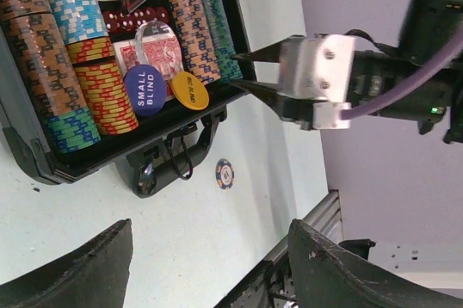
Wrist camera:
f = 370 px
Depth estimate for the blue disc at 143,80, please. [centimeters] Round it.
about 34cm
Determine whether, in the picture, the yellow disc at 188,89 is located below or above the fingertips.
above
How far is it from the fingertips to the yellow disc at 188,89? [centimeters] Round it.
about 27cm
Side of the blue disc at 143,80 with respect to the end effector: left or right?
left
